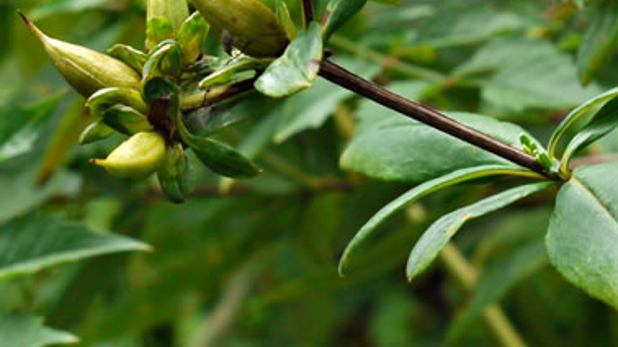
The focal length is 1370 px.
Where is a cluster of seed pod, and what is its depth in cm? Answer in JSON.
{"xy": [167, 77], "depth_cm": 16.5}
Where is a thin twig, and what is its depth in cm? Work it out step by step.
Pixel: (427, 115)
Edges: (321, 67), (551, 177)
Size in pixels = sqrt((551 - 321)^2 + (177 - 67)^2) = 255 px
Actual size ≈ 3.0 cm
Depth = focal length * actual size / size in pixels = 1370 * 3.0 / 255 = 16.1 cm
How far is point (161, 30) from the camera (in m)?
0.167
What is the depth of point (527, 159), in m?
0.169
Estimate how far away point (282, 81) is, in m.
0.154
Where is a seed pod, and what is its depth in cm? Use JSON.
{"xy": [234, 15], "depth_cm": 15.9}
